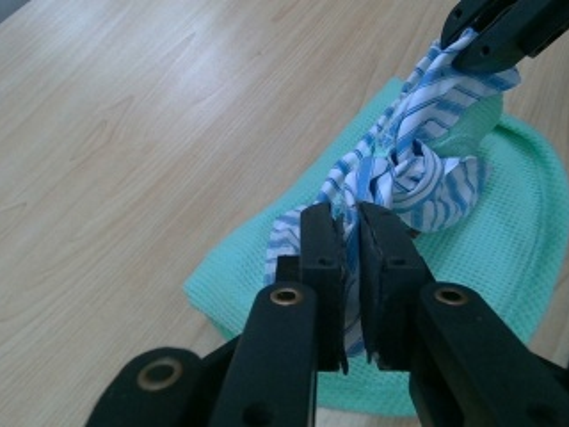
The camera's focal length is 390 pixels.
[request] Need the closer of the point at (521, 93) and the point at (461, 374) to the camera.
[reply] The point at (461, 374)
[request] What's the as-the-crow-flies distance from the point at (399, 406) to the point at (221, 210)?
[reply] 5.2 inches
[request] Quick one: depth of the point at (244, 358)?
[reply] 2.2 inches
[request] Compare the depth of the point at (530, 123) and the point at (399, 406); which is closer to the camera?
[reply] The point at (399, 406)
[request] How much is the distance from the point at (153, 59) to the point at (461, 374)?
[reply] 12.0 inches
